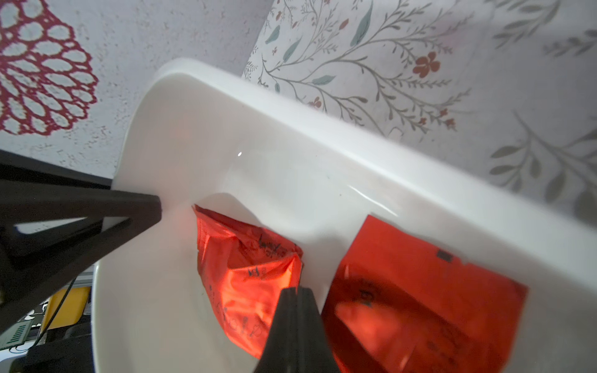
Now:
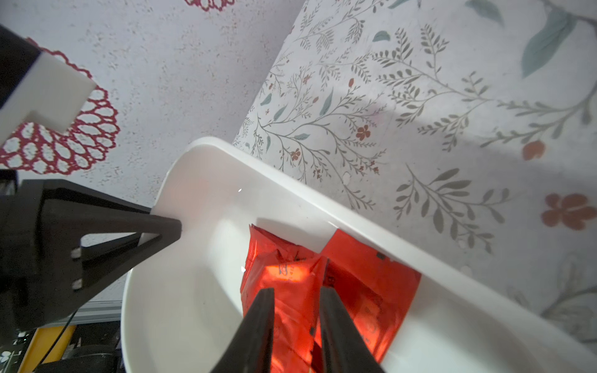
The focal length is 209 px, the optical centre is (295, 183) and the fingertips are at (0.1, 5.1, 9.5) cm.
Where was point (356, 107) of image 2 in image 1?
[413, 25]
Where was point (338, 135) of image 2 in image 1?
[381, 73]
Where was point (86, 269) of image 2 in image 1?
[22, 269]
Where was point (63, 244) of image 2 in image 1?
out of view
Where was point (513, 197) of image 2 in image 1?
out of view
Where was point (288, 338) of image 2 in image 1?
out of view
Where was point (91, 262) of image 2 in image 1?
[32, 257]
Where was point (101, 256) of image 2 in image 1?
[47, 248]
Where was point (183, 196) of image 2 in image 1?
[156, 160]
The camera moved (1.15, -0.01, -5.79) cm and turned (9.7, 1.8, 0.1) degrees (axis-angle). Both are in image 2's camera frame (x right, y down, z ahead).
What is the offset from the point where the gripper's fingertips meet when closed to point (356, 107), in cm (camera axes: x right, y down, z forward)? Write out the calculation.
In image 1: (413, 25)
Lens distortion: small
Without the rotation = (413, 25) rotated by (-9.7, -1.8, -0.1) degrees = (393, 76)
Disparity in x = 393 − 356 = 37 px
Pixels from centre = 393 − 295 = 98 px
Depth = (focal length × move right − pixels from centre × move ahead) ÷ disparity = (209 × 1.15 − 98 × (-5.79)) ÷ 37 = (240.35 − (-567.42)) ÷ 37 = 807.77 ÷ 37 = 21.8 cm
Right of the camera ≈ 6.3 cm
Down from the camera ≈ -7.4 cm
Offset = (right, down, depth) − fingertips = (6.3, -7.4, 21.8) − (0.1, 5.1, 9.5) = (6.2, -12.5, 12.3) cm
Between the fingers? no
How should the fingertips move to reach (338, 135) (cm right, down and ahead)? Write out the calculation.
In image 1: (381, 73)
Lens distortion: small
Without the rotation = (381, 73) rotated by (-9.7, -1.8, -0.1) degrees = (368, 116)
Disparity in x = 368 − 338 = 30 px
Pixels from centre = 368 − 295 = 73 px
Depth = (focal length × move right − pixels from centre × move ahead) ÷ disparity = (209 × 1.15 − 73 × (-5.79)) ÷ 30 = (240.35 − (-422.67)) ÷ 30 = 663.02 ÷ 30 = 22.1 cm
Right of the camera ≈ 4.5 cm
Down from the camera ≈ -4.7 cm
Offset = (right, down, depth) − fingertips = (4.5, -4.7, 22.1) − (0.1, 5.1, 9.5) = (4.4, -9.8, 12.6) cm
Between the fingers? no
